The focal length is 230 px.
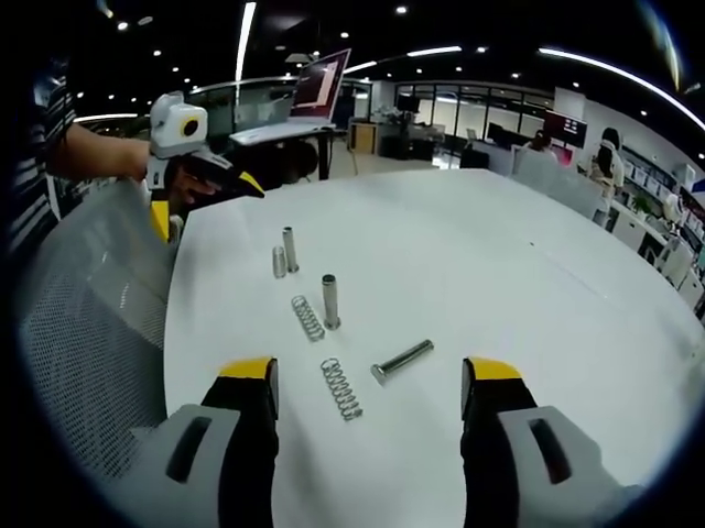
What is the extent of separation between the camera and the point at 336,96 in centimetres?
50.4

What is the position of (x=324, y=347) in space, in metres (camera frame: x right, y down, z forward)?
(-0.033, 0.077, 0.199)

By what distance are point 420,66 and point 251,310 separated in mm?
6268

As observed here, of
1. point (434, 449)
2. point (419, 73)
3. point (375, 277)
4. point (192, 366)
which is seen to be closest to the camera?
point (434, 449)

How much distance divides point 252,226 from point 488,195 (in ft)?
2.136

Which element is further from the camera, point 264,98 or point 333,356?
point 264,98

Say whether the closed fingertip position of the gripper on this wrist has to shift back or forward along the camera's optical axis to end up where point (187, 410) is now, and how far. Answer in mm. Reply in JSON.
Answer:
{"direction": "back", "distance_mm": 74}

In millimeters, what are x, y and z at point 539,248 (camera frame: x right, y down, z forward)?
(358, -28, 370)

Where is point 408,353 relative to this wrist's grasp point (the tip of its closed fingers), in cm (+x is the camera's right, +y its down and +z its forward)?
(3.7, 1.8, 6.3)

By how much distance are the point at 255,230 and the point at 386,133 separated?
15.822 feet

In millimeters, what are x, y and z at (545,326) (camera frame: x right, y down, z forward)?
(225, 79, 211)

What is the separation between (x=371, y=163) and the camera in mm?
3927

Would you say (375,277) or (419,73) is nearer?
(375,277)

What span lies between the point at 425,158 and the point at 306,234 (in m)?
4.930

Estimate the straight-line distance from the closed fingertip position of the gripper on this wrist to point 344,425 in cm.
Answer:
6.2

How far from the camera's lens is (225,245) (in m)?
0.337

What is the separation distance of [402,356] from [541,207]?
30.55 inches

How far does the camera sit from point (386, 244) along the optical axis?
350 mm

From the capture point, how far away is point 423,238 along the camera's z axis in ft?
1.221

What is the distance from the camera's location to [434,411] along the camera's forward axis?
147mm

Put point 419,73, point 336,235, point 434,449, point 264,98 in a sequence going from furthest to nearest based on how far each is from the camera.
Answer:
point 419,73 → point 264,98 → point 336,235 → point 434,449

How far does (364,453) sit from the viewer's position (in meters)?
0.121

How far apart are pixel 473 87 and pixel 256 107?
4.800m

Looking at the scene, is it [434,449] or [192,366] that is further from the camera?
[192,366]

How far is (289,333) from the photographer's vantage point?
20.9 cm

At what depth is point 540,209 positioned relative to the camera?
58.6cm

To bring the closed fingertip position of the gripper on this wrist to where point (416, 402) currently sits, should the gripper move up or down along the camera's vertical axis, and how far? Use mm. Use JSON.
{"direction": "down", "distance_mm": 48}
